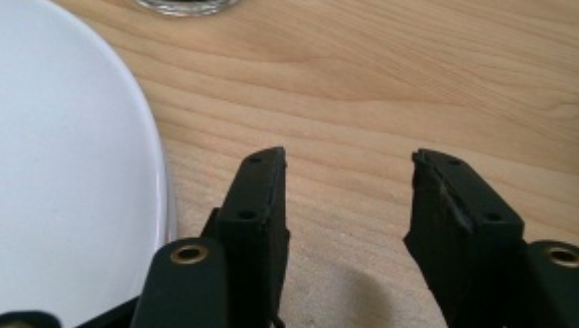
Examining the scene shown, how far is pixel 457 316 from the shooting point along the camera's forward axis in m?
0.07

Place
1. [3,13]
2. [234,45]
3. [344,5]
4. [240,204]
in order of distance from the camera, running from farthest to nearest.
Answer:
[344,5], [234,45], [3,13], [240,204]

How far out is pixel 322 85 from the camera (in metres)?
0.17

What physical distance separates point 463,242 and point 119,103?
9.3 cm

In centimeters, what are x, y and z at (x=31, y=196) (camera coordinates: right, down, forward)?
(-6.6, 0.8, 11.6)

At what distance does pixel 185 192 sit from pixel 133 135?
0.083 ft

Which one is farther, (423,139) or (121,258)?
(423,139)

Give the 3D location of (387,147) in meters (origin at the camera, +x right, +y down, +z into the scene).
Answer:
(0.034, -0.005, 0.149)

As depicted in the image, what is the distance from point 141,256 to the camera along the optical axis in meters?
0.10

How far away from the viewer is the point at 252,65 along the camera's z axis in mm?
168

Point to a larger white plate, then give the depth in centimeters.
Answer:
(1, 131), 12.7 centimeters

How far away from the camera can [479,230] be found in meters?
0.07

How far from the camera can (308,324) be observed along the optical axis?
0.11 m

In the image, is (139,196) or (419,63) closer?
(139,196)

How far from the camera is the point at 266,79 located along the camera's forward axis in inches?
6.46

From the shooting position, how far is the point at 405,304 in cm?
11.5

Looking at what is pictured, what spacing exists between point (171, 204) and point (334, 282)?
4.8cm
